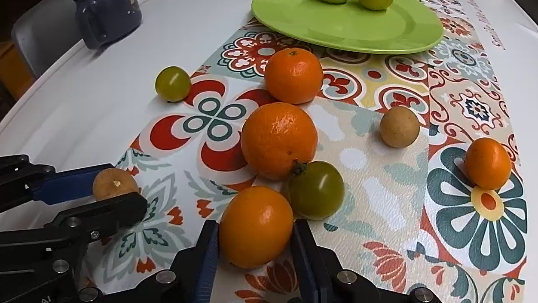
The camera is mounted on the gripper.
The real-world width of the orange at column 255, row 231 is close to 3.0 cm.
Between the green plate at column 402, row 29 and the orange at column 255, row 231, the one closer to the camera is the orange.
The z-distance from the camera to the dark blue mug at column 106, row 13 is 26.6 cm.
